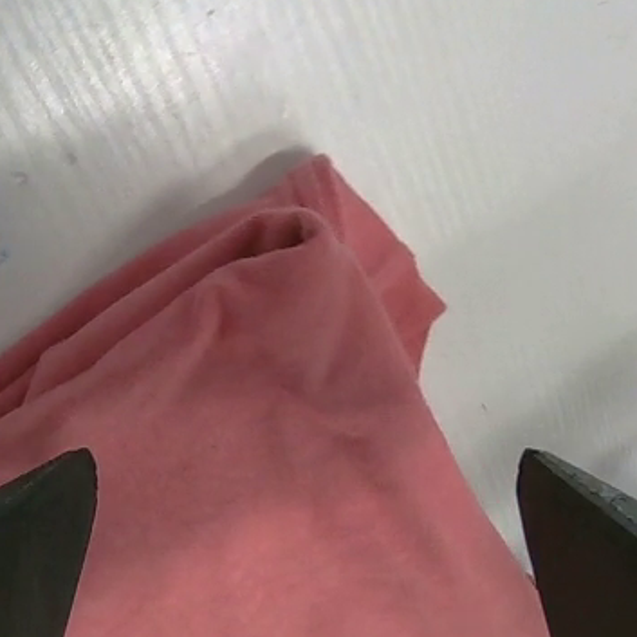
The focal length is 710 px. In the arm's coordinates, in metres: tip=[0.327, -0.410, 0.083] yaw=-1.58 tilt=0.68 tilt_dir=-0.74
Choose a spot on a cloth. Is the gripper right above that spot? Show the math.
Cloth: at (305, 625)
Spot straight below the gripper: (222, 388)
Error right in the picture ≈ 0.025 m
Error up in the picture ≈ -0.089 m
Picture right, in the arm's axes = (cos(yaw), sin(yaw)) = (cos(-1.58), sin(-1.58)) = (-0.009, -1.000)
Picture up, in the arm's axes = (-sin(yaw), cos(yaw)) = (1.000, -0.009)
Move = error right × picture right + error up × picture up = 0.025 × (-0.009, -1.000) + (-0.089) × (1.000, -0.009) = (-0.089, -0.024) m
New position = tip + move = (0.327, -0.410) + (-0.089, -0.024) = (0.238, -0.434) m
Distance to move = √((-0.089)² + (-0.024)²) = 0.092 m
Lined up (within 0.02 m)? 0.092 ≥ 0.02, so no
